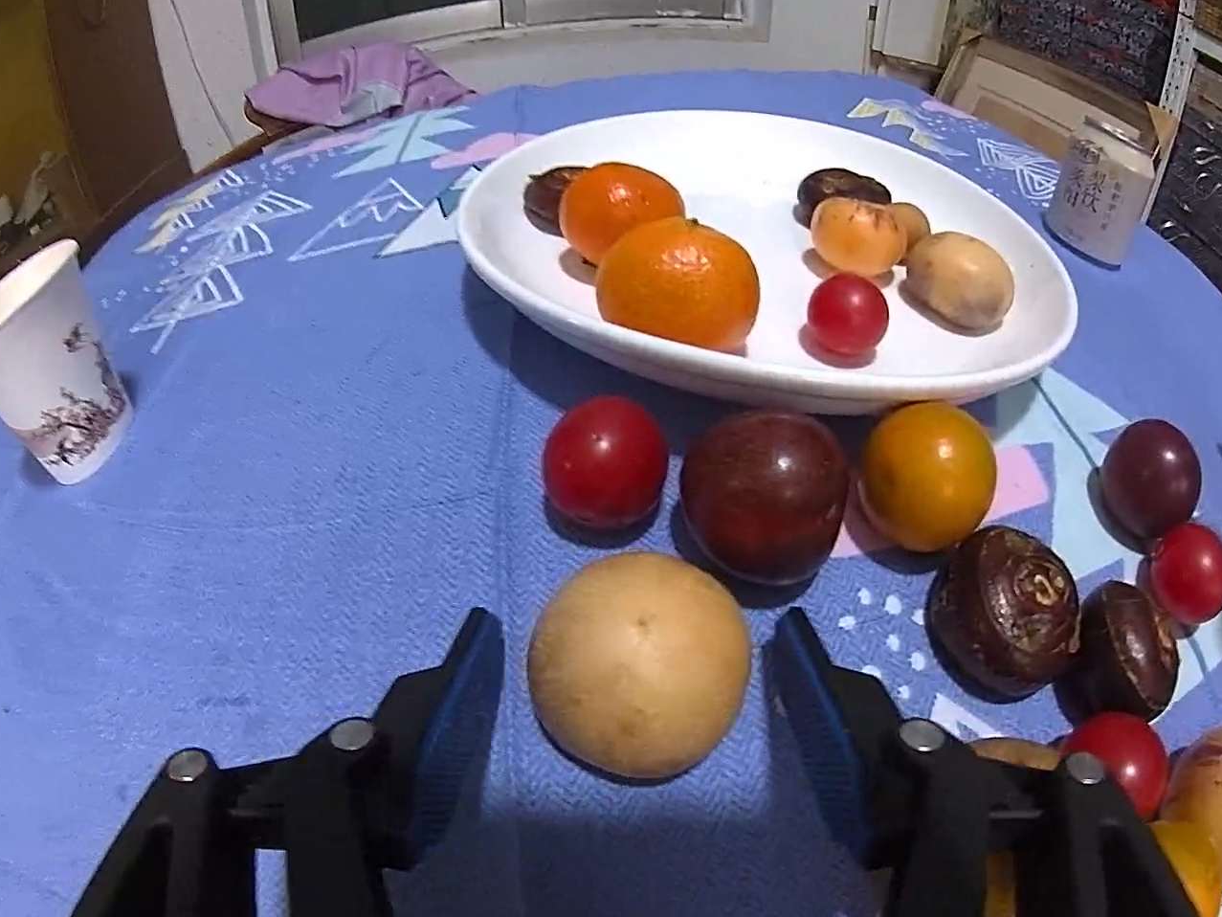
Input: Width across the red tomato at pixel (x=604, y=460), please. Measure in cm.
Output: Roughly 3.0 cm.
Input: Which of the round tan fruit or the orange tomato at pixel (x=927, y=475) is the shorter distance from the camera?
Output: The round tan fruit.
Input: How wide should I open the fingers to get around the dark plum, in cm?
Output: Roughly 3.7 cm.
